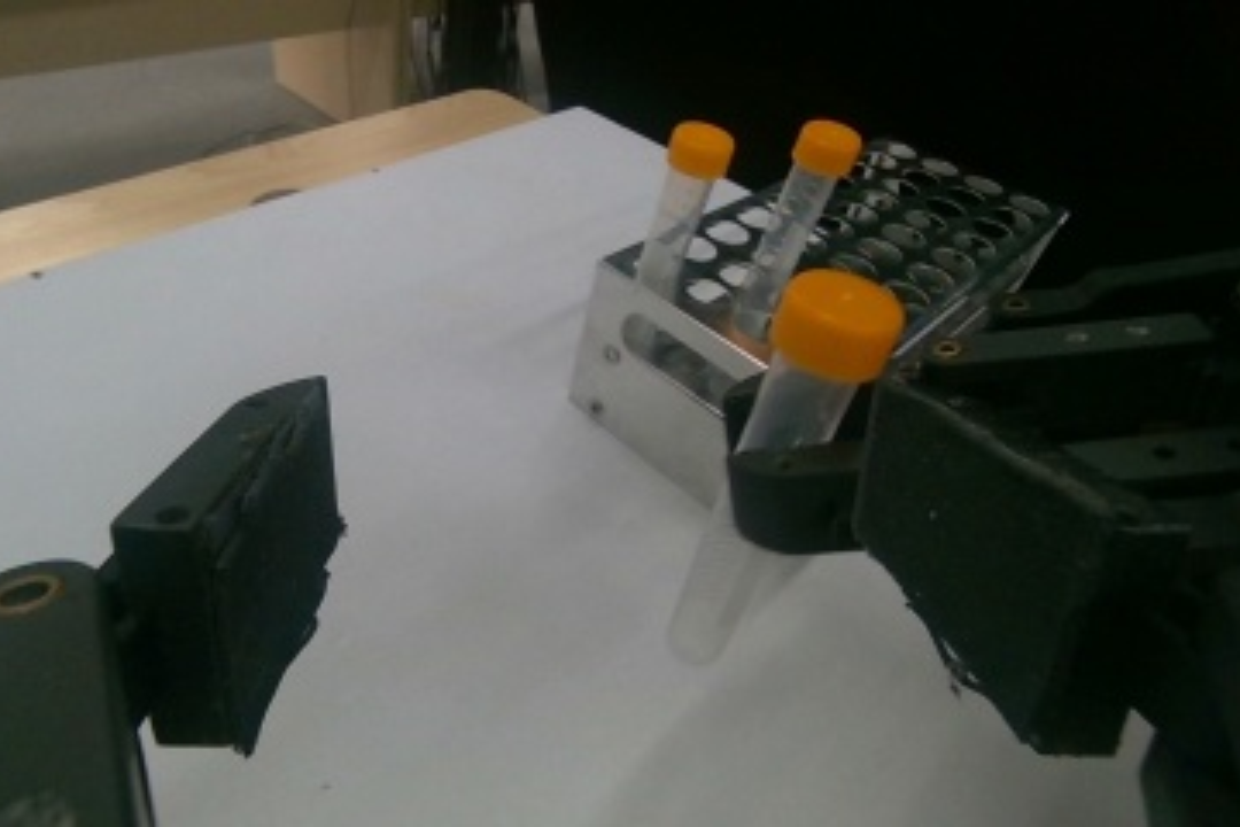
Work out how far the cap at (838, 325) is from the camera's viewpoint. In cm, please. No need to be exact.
13 centimeters
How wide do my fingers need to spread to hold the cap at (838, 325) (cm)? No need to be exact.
2 centimeters
